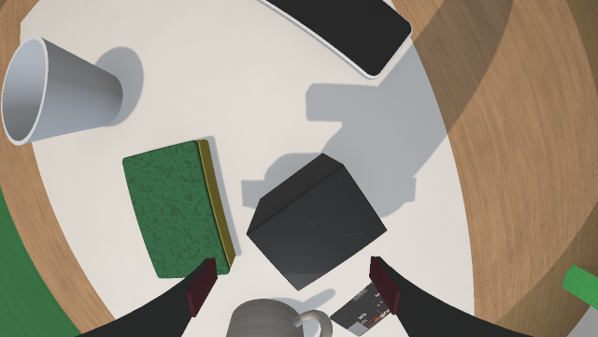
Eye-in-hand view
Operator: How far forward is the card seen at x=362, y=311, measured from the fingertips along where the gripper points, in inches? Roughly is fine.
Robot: about 4 in
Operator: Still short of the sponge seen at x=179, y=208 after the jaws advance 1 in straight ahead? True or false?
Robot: true
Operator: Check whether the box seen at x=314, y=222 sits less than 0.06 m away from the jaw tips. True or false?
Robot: true
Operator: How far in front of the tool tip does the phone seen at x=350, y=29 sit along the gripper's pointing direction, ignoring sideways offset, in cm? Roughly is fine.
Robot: about 7 cm
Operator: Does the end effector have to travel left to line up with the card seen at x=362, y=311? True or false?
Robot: false
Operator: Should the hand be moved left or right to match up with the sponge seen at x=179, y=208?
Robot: left
